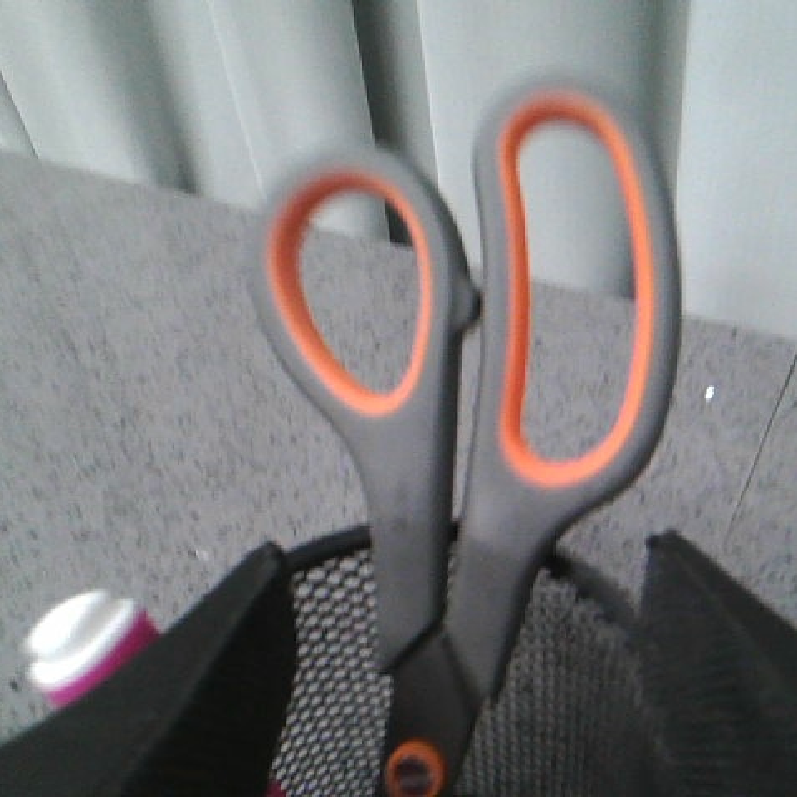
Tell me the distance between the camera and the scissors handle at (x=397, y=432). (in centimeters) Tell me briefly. Depth: 13.2cm.
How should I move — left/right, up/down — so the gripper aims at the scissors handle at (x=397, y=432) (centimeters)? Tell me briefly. Approximately 1.3cm to the left and 1.7cm up.
